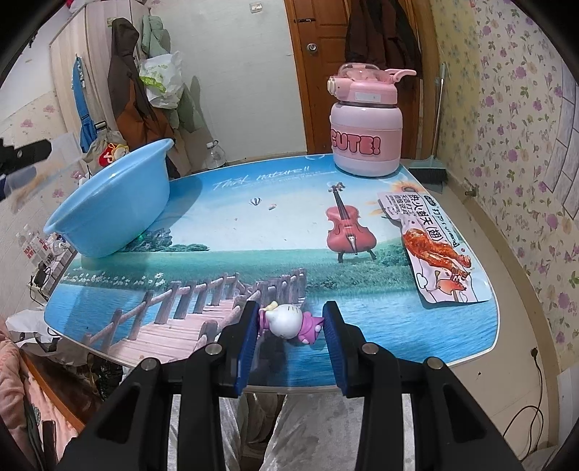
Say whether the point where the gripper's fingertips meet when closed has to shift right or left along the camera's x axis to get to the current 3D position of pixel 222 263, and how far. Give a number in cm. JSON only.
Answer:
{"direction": "left", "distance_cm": 6.5}

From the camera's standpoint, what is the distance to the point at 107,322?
0.160 m

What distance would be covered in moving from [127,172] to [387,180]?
1.072 feet

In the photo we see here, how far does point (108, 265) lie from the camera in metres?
0.226

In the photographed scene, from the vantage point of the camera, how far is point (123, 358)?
131mm

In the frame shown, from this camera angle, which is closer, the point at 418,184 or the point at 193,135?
the point at 418,184

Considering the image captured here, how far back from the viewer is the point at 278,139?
5.111 ft

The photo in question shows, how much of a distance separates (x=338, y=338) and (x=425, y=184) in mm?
1514

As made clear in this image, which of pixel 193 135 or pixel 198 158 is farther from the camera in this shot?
pixel 198 158

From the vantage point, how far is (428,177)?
119.9cm

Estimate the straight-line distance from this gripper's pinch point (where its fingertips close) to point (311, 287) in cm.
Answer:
4.2

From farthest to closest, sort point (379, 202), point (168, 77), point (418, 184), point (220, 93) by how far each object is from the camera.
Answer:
point (220, 93) → point (168, 77) → point (418, 184) → point (379, 202)

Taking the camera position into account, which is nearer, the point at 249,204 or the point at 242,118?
the point at 249,204

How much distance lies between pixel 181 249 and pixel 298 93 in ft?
5.043

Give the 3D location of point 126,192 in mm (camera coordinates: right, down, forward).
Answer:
(-184, -63, 194)

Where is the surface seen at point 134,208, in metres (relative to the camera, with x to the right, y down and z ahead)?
(-0.189, -0.048, 0.218)

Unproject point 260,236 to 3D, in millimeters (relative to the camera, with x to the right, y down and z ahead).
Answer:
(-30, -12, 222)

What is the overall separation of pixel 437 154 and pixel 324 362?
5.740 ft

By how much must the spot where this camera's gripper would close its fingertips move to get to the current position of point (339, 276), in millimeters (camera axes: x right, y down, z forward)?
(38, -15, 43)

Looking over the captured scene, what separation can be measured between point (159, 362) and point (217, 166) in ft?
5.633

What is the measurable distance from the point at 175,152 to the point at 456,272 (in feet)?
5.846

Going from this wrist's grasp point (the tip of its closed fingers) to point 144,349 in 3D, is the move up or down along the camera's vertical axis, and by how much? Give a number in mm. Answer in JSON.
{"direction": "down", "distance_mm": 46}

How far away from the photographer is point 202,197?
12.29 inches

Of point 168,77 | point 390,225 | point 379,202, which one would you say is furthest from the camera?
point 168,77

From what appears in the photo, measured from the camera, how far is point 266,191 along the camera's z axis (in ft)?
0.961

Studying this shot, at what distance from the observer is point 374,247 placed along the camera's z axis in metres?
0.190

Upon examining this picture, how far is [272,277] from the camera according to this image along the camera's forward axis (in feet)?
0.591
